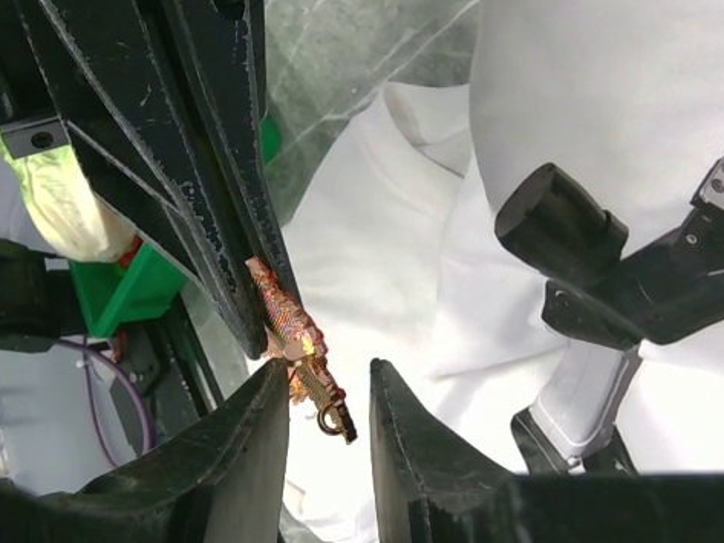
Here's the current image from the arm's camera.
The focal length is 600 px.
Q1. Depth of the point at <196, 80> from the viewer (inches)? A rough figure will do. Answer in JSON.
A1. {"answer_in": 5}

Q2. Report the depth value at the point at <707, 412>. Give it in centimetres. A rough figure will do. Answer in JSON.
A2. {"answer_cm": 21}

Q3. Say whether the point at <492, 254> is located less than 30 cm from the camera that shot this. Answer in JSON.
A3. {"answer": true}

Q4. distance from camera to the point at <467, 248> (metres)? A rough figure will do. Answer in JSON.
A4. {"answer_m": 0.26}

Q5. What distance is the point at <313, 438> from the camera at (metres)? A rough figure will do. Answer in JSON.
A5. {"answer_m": 0.36}

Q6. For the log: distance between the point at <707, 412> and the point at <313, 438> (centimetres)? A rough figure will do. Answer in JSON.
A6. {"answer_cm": 22}

